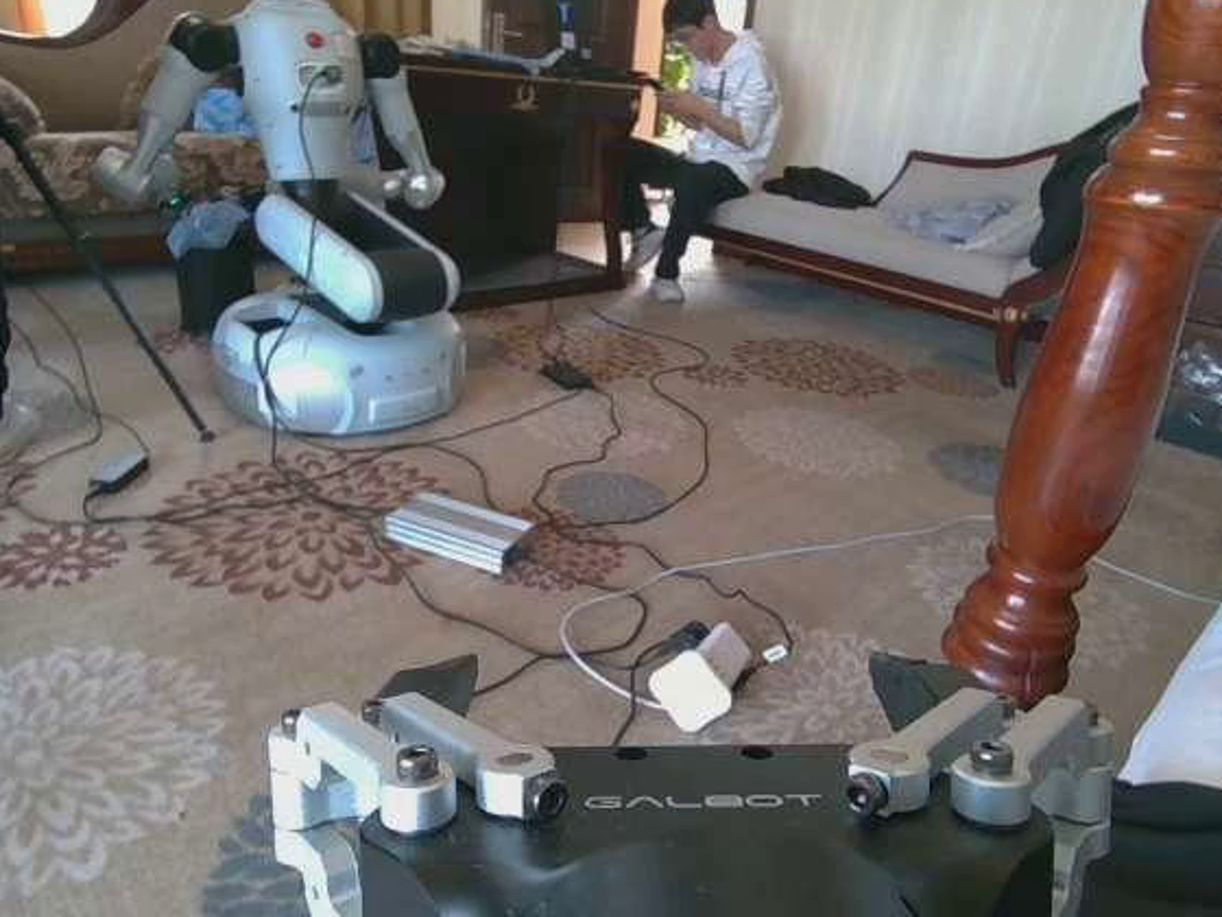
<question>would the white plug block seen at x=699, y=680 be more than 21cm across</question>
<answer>nope</answer>
